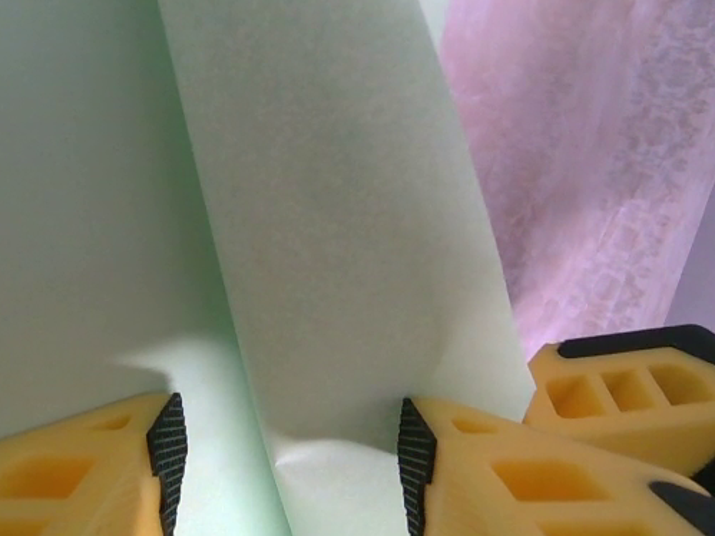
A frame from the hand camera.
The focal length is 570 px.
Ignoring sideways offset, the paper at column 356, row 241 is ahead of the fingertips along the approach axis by 5 mm.
